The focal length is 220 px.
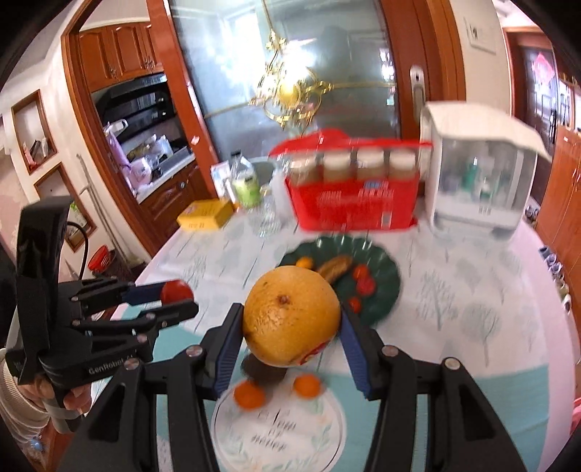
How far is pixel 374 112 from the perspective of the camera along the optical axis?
0.481 meters

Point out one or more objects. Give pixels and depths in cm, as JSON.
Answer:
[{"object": "white mat", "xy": [280, 436], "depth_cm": 23.2}, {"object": "red pack", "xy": [352, 203], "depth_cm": 44.9}, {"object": "grapefruit", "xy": [292, 320], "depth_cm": 9.5}, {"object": "avocado", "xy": [261, 370], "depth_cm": 27.2}, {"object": "green plate", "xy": [385, 283], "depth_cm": 37.3}, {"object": "tomato", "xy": [176, 291], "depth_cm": 17.5}]

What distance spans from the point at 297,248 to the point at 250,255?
0.127 metres

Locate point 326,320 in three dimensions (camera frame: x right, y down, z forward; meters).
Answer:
(0.017, 0.034, 0.102)

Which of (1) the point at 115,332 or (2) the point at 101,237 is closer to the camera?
(1) the point at 115,332

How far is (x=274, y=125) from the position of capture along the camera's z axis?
1.930 feet

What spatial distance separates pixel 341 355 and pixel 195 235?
0.563m

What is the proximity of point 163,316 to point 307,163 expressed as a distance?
372 mm

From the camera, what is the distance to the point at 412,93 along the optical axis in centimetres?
39.8

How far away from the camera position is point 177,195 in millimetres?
1510

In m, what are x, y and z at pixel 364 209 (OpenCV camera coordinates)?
(0.157, -0.087, 0.457)

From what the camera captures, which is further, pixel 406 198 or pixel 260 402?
pixel 406 198

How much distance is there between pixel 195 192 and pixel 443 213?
177.3cm

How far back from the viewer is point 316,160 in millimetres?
415

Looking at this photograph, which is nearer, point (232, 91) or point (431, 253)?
point (431, 253)

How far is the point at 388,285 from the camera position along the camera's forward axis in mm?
366

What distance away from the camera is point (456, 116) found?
10.43 inches

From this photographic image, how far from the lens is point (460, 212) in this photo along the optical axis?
35.9cm
